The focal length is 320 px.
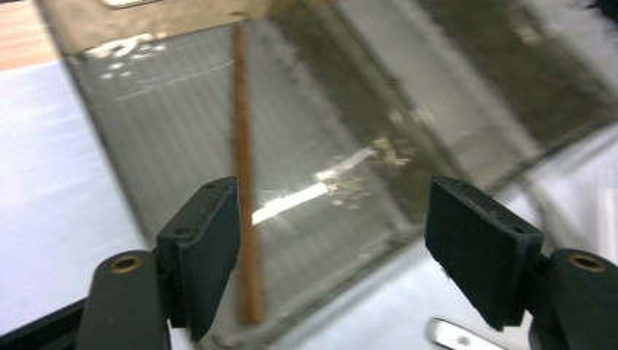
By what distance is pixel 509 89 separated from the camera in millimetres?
311

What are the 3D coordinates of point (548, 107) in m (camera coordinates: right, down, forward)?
(0.222, -0.063, 0.291)

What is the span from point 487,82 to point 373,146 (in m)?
0.157

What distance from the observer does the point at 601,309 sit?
5.3 cm

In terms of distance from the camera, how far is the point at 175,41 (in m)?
0.275

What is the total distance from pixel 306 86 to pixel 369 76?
2.62 inches

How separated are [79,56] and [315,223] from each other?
8.99 inches

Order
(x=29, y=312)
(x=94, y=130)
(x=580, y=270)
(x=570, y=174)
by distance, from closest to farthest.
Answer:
1. (x=580, y=270)
2. (x=29, y=312)
3. (x=94, y=130)
4. (x=570, y=174)

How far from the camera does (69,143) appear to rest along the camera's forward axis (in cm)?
22.1

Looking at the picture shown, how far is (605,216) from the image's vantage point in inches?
11.80

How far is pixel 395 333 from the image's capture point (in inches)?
8.50

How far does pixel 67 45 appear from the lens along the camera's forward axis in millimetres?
240

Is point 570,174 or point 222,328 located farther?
point 570,174

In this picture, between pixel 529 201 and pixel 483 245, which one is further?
pixel 529 201

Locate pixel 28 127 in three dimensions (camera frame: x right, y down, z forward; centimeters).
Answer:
(-19.6, -3.4, 21.9)

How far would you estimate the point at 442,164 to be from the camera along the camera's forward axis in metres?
0.283

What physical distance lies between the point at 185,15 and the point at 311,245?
225 millimetres
